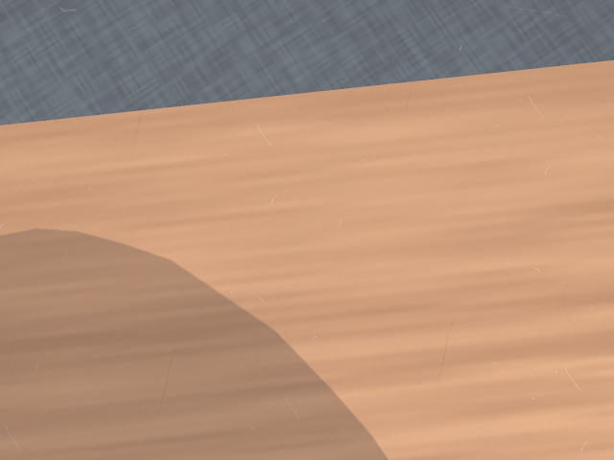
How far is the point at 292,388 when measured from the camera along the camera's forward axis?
0.284 meters

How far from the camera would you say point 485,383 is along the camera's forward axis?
0.284 m

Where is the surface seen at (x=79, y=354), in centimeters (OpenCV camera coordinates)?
(-4.3, 2.4, 28.6)

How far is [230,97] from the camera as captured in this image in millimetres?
629

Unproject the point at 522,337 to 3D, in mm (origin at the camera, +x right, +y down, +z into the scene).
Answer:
(41, 21, 285)

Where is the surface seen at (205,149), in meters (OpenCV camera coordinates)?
(-0.020, -0.016, 0.291)

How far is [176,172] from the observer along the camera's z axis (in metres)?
0.291

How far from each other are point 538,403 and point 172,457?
7.0cm

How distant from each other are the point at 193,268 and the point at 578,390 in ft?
0.253

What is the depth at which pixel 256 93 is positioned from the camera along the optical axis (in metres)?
0.629

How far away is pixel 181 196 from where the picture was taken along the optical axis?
11.42 inches

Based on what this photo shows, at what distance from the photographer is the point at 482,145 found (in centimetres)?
29.1

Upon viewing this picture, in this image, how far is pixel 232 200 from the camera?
0.951 feet

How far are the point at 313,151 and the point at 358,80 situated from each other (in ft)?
1.123

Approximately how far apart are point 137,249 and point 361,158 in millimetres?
47

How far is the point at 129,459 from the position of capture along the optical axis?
0.282 meters

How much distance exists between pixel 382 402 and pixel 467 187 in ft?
0.147

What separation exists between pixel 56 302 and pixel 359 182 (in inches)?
2.47
